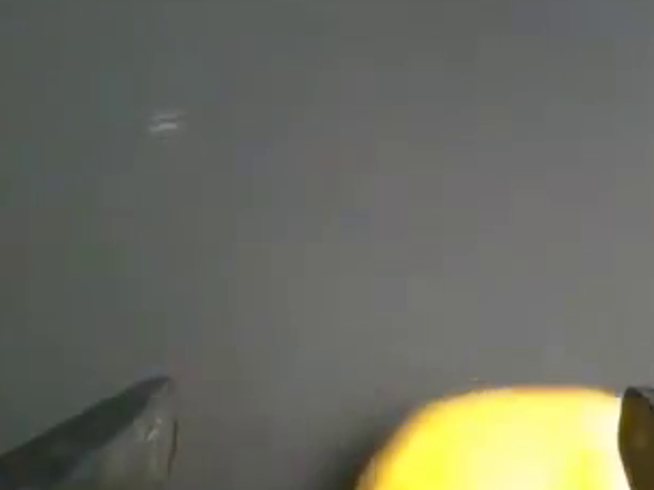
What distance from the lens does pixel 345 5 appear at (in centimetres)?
20.2

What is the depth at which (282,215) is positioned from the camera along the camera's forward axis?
0.578 ft

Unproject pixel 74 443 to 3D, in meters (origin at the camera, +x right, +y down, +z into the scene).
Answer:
(-0.029, 0.023, 0.080)

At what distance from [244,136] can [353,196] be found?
0.105 ft

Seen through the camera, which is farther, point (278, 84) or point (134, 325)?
point (278, 84)

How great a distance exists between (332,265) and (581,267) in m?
0.070

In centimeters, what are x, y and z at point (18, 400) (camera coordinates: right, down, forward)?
(-6.6, 3.3, 14.9)

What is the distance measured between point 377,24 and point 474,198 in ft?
0.188

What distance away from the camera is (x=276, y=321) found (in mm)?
167

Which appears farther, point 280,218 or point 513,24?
point 513,24

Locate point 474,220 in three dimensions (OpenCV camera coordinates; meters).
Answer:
(0.039, -0.006, 0.187)

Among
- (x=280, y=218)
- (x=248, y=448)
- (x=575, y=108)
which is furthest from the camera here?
(x=575, y=108)

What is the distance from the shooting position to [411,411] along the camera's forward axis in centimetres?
16.6

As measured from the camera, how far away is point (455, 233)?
7.27 inches

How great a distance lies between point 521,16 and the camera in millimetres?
214

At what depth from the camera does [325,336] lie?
16.8 centimetres

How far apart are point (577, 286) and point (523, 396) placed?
5.5 cm

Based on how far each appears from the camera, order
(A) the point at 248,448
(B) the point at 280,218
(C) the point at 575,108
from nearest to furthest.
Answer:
(A) the point at 248,448, (B) the point at 280,218, (C) the point at 575,108

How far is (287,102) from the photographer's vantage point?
0.615ft

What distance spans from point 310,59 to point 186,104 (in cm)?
3.7

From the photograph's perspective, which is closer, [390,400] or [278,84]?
[390,400]

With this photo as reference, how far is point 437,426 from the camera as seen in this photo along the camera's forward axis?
0.137 m

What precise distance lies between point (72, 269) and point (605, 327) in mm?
136
